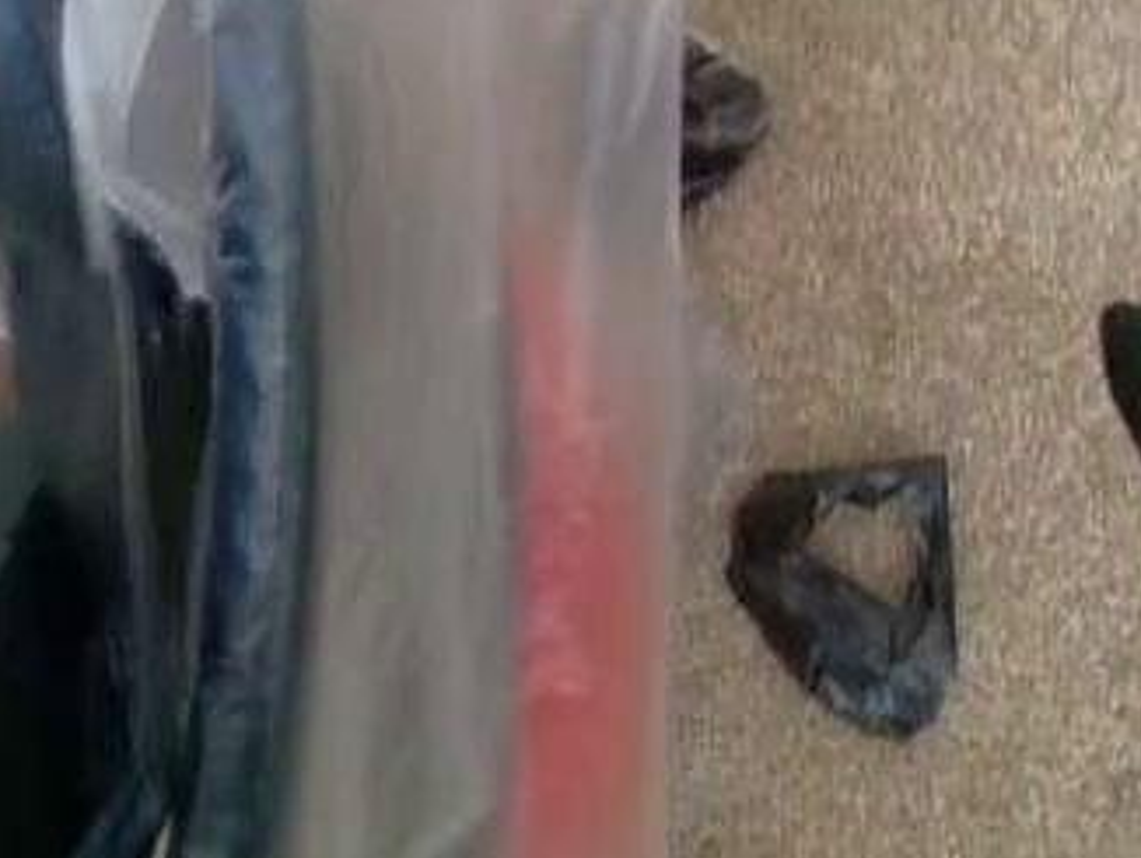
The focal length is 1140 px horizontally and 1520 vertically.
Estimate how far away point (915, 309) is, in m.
0.331
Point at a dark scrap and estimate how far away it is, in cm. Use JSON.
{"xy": [876, 656], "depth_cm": 31.6}
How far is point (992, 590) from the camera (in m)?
0.314
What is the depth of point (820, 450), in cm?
33.2
